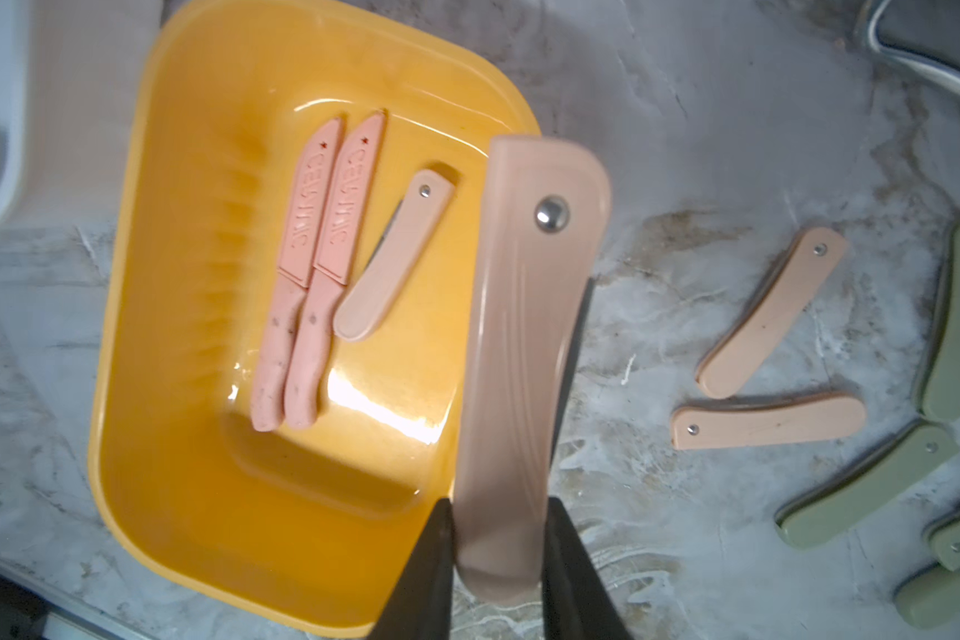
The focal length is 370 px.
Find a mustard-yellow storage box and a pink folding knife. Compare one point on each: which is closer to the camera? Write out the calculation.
Mustard-yellow storage box: at (204, 377), depth ~ 20.2 cm
Pink folding knife: at (528, 349), depth ~ 6.8 cm
Depths: 6.8 < 20.2
Closer to the camera: pink folding knife
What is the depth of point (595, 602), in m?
0.063
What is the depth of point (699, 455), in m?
0.217
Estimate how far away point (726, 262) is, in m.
0.201
